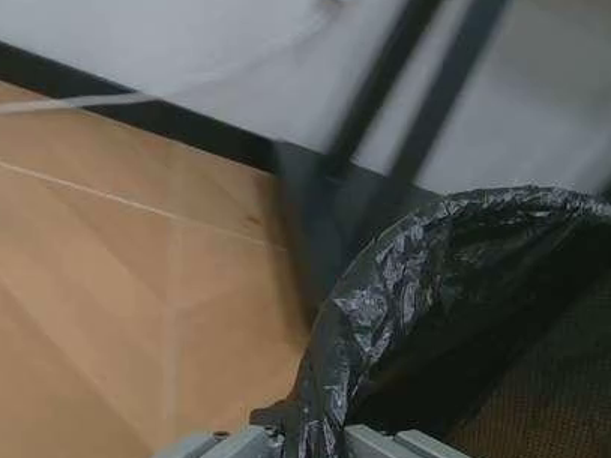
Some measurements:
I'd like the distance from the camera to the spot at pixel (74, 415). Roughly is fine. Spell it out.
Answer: Fifty centimetres.
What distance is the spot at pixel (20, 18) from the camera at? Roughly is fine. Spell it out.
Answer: Eighty-six centimetres.
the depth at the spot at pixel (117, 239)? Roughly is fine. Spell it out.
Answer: Seventy-two centimetres.
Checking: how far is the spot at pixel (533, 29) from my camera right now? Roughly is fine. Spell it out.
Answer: Ninety-nine centimetres.
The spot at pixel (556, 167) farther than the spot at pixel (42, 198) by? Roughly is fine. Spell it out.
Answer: Forty-three centimetres.
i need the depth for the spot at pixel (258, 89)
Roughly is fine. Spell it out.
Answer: Ninety-seven centimetres.
